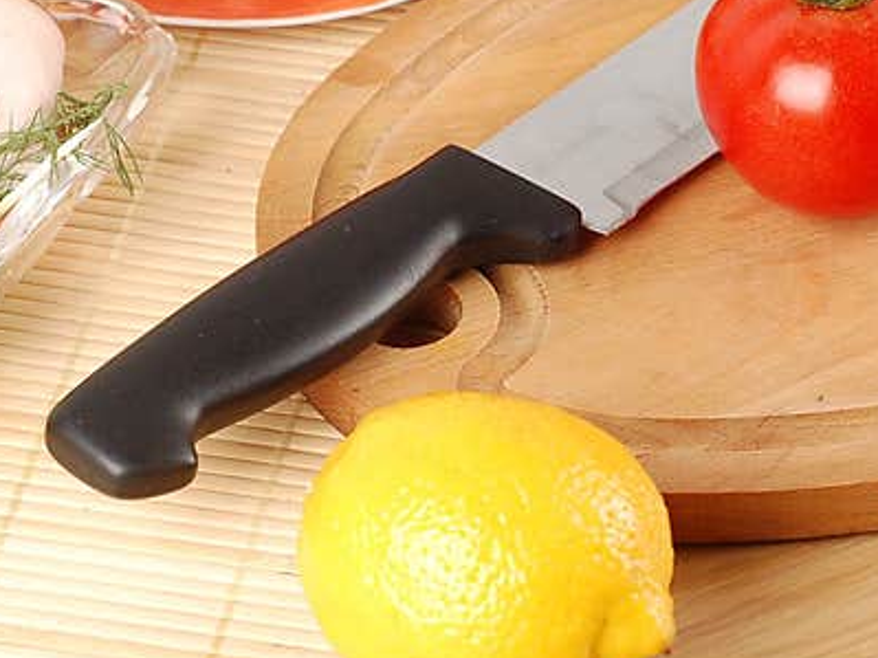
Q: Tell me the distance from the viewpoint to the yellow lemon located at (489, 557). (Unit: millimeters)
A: In this image, the depth of the yellow lemon located at (489, 557) is roughly 715 millimeters.
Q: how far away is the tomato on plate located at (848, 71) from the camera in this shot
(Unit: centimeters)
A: In camera coordinates, the tomato on plate located at (848, 71) has a depth of 80.2 centimeters.
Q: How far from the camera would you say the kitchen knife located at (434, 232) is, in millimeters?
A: The depth of the kitchen knife located at (434, 232) is 819 millimeters.
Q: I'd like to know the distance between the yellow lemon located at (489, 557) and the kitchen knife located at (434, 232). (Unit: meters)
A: The distance of the yellow lemon located at (489, 557) from the kitchen knife located at (434, 232) is about 0.124 meters.
